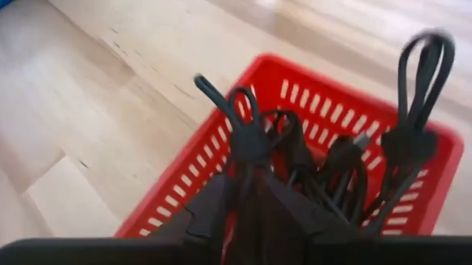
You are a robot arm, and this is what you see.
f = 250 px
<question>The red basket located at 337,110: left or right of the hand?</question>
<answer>right</answer>
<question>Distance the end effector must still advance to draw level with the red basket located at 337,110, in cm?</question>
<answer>5.4</answer>
